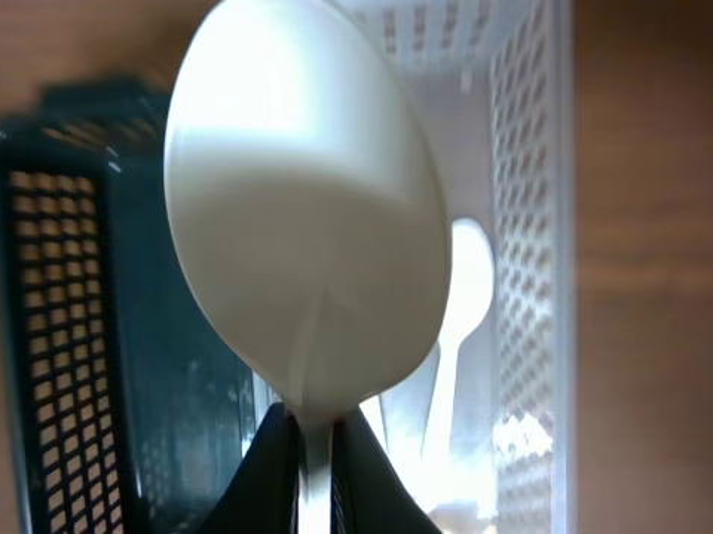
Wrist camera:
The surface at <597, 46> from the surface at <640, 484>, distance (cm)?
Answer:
23.7 centimetres
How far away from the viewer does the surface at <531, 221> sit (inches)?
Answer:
10.7 inches
